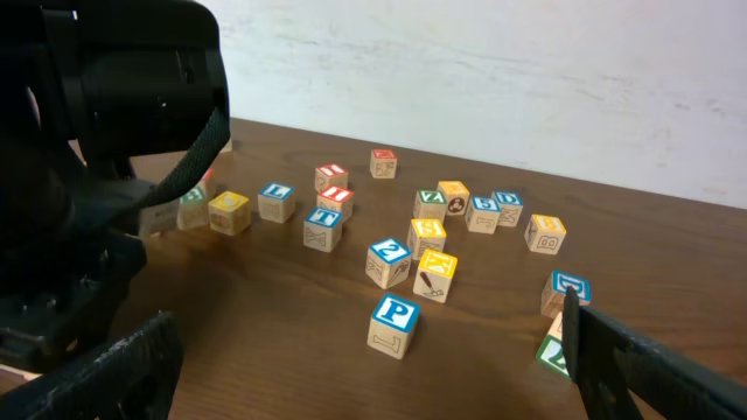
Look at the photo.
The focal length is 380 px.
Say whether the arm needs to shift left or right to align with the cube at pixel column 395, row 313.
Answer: I'd say right.
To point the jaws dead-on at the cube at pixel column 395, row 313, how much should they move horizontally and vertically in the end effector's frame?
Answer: Shift 17 mm to the right and 113 mm down.
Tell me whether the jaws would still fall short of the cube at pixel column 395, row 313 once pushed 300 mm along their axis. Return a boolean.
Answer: false
